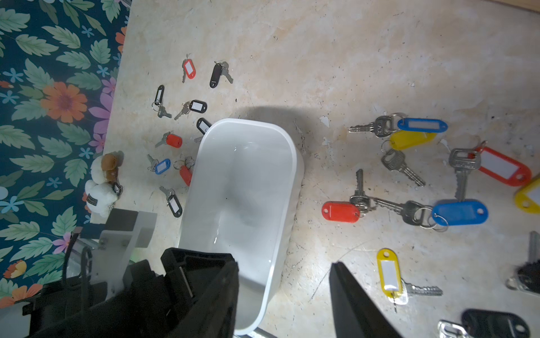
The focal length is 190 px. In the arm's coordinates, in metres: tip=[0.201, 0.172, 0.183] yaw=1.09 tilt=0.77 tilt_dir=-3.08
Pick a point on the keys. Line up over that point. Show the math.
Keys: at (341, 211)
Spot straight below the gripper: (336, 229)
Error right in the image ≈ 0.008 m
Error up in the image ≈ 0.022 m
Image right, in the arm's axes = (cos(yaw), sin(yaw)) = (cos(1.09), sin(1.09)) = (0.462, 0.887)
Image up, in the arm's axes = (-sin(yaw), cos(yaw)) = (-0.887, 0.462)
Move = error right × image right + error up × image up = 0.008 × (0.462, 0.887) + 0.022 × (-0.887, 0.462) = (-0.016, 0.017) m
New position = tip + move = (0.201, 0.172) + (-0.016, 0.017) = (0.185, 0.189) m
Length of the move = √((-0.016)² + 0.017²) = 0.023 m
Lined up to begin with (within 0.02 m)? 0.023 ≥ 0.02, so no
